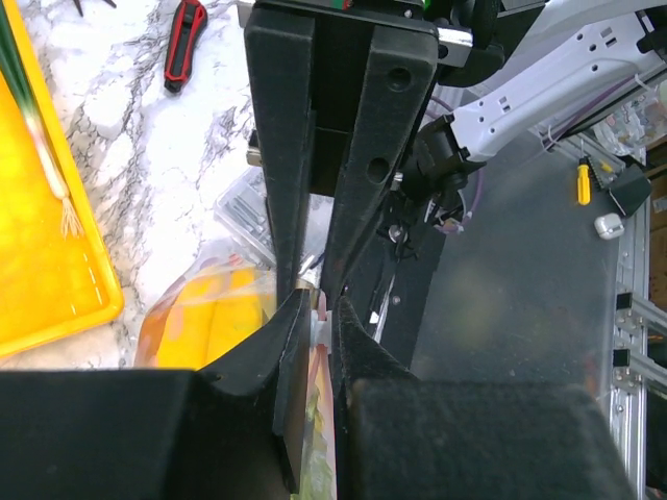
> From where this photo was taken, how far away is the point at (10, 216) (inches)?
Roughly 16.4in
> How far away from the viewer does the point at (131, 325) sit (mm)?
Roughly 435mm
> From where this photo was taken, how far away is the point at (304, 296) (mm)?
Roughly 141mm
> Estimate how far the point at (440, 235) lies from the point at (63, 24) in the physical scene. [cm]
Roughly 57.3cm
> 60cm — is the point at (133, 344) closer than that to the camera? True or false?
True
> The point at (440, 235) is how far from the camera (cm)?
Roughly 62.9cm
